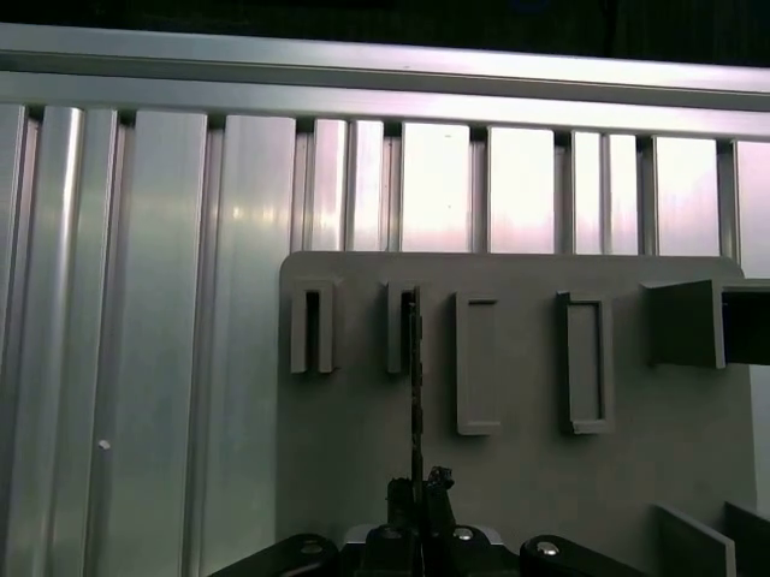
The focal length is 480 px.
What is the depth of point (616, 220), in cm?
21.9
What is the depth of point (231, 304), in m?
0.205
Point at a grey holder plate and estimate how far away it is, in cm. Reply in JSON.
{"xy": [562, 433], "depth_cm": 20.3}
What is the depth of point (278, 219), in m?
0.209
